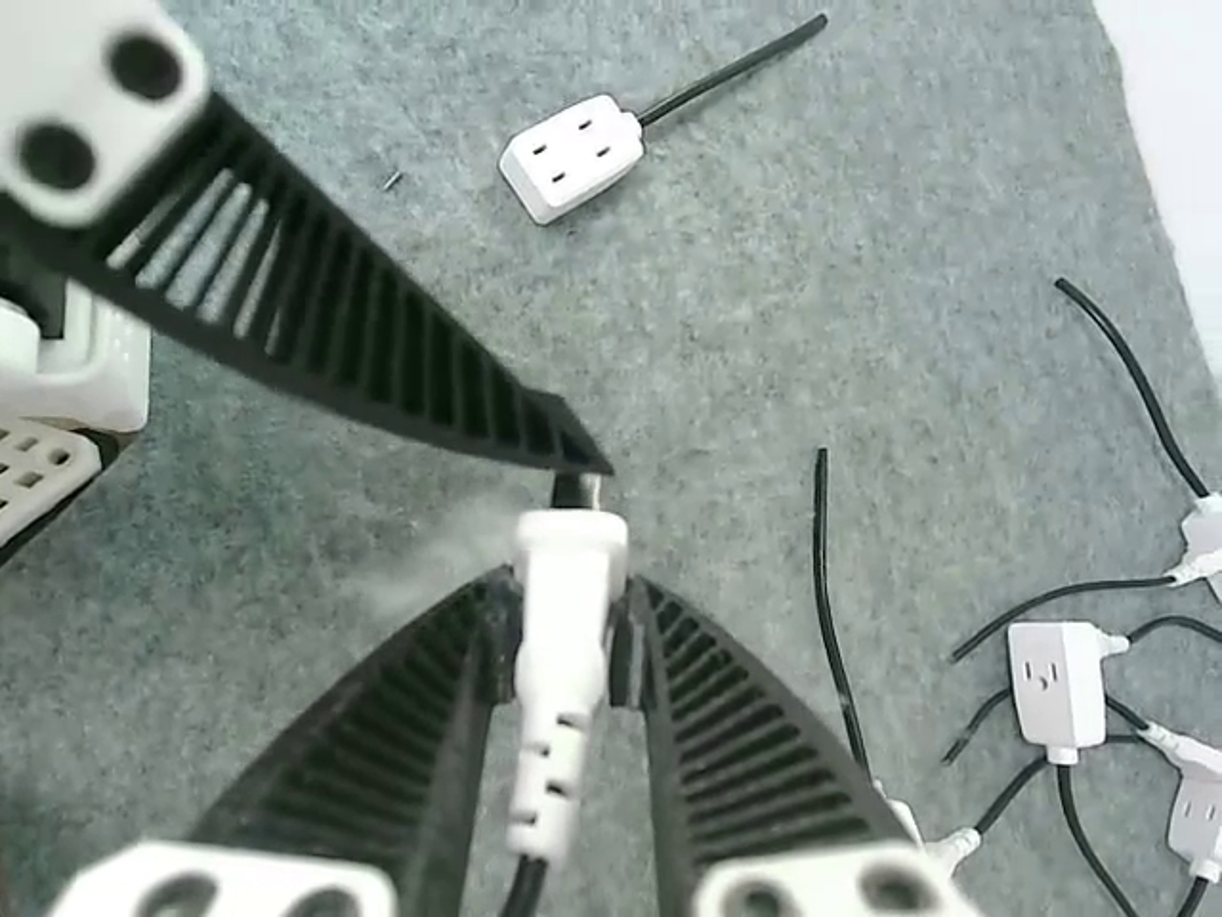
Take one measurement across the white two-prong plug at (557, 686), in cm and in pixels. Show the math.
Physical size ≈ 1.3 cm
Opposite edges: (514, 686), (607, 688)
Size in pixels = √((607 − 514)² + (688 − 686)²) = 93 px
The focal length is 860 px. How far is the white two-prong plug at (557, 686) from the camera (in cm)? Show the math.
Distance from the camera = focal length × physical size ÷ size in pixels = 860 × 1.3 ÷ 93 = 12.0 cm
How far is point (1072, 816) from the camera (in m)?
0.365
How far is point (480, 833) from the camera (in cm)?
28.5
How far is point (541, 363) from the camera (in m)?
0.325
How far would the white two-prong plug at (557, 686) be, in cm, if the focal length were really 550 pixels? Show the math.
Distance from the camera = focal length × physical size ÷ size in pixels = 550 × 1.3 ÷ 93 = 7.7 cm
